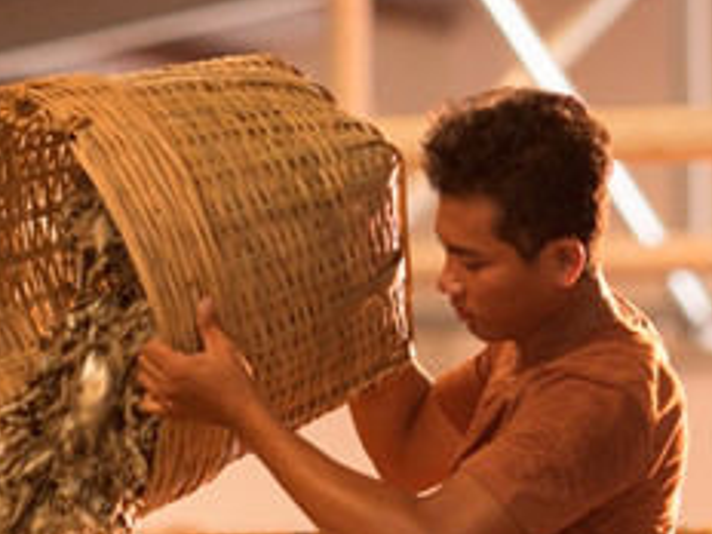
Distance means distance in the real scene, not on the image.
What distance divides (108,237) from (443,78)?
13.1 meters

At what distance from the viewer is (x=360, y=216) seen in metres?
3.68

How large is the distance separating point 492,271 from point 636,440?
0.85ft

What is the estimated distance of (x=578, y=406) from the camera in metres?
3.39

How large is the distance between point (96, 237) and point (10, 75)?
11191mm

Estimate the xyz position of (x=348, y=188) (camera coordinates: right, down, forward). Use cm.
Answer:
(-1, -10, 366)

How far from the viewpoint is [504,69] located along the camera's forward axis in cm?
1660

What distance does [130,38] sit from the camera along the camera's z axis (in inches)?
559

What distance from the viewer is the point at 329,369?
3.67 meters

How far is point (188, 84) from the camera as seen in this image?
11.9 ft

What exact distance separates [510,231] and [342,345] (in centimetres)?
34

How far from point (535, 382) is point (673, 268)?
7.62 metres

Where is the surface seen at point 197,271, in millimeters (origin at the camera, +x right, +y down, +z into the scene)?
(-184, 5, 3408)

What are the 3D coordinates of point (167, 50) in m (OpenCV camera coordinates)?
(-1.01, -1.16, 15.70)

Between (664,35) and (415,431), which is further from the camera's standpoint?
(664,35)

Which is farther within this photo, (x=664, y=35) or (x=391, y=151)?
(x=664, y=35)

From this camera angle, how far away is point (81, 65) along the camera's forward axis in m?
15.1

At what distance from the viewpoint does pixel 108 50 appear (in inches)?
576

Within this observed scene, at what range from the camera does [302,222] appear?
3.58m

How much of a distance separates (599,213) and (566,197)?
11cm
